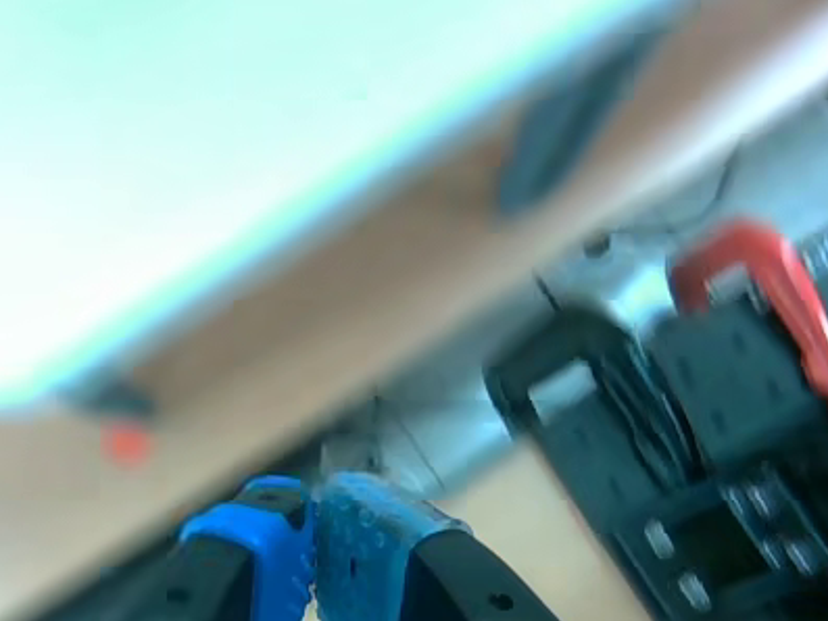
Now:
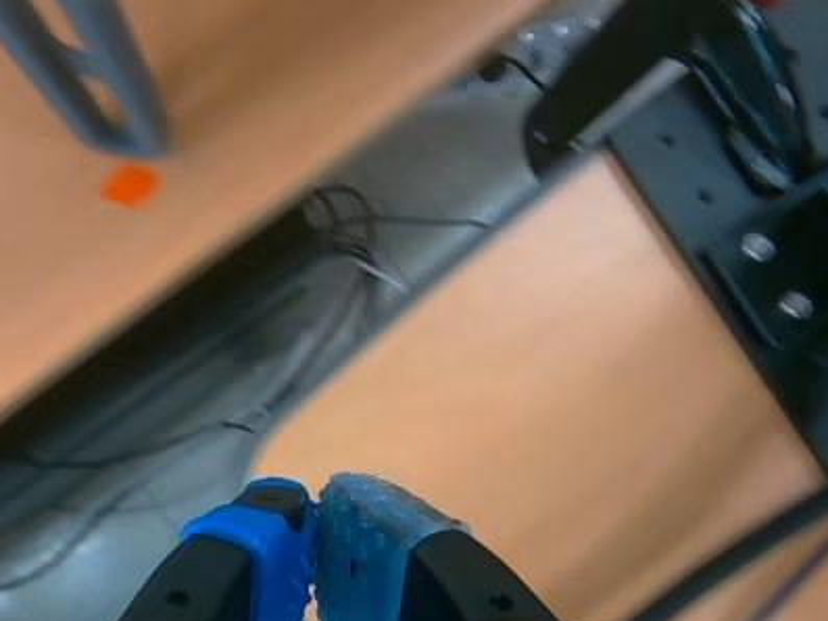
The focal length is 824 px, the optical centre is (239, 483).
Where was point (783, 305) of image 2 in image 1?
[683, 588]
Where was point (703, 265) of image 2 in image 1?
[615, 545]
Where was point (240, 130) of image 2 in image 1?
[219, 404]
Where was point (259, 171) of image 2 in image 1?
[234, 439]
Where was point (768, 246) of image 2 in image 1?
[665, 540]
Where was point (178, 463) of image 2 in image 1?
hidden
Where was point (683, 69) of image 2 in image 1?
[595, 377]
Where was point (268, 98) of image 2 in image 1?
[243, 379]
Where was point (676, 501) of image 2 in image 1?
out of view
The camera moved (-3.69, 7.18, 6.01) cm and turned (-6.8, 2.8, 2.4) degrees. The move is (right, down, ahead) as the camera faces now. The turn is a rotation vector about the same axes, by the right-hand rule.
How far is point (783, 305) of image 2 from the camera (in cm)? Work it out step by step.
Match in image 1: (683, 588)
Lens distortion: small
With the camera's turn undone = (683, 588) rotated by (6.8, -2.8, -2.4) degrees = (631, 471)
Parallax in y = 471 - 305 = 166 px
Pixels from centre = 471 - 483 = -12 px
Depth = (focal length * move down - pixels from centre * move ahead) / parallax = (824 * 7.18 - (-12) * 6.01) / 166 = (5916.32 - (-72.12)) / 166 = 5988.44 / 166 = 36.1 cm
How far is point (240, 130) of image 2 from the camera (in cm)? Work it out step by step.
Match in image 1: (219, 404)
Lens distortion: small
With the camera's turn undone = (219, 404) rotated by (6.8, -2.8, -2.4) degrees = (172, 305)
Parallax in y = 305 - 130 = 175 px
Pixels from centre = 305 - 483 = -178 px
Depth = (focal length * move down - pixels from centre * move ahead) / parallax = (824 * 7.18 - (-178) * 6.01) / 175 = (5916.32 - (-1069.78)) / 175 = 6986.1 / 175 = 39.9 cm
